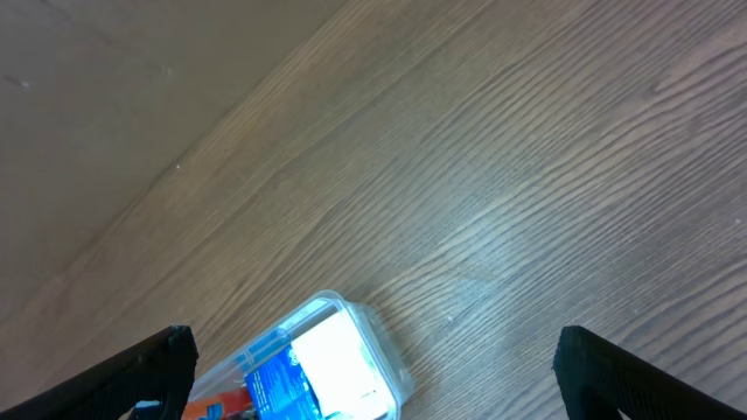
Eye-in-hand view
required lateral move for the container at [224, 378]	left
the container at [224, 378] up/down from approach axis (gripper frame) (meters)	0.284 down
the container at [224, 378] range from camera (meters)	0.430
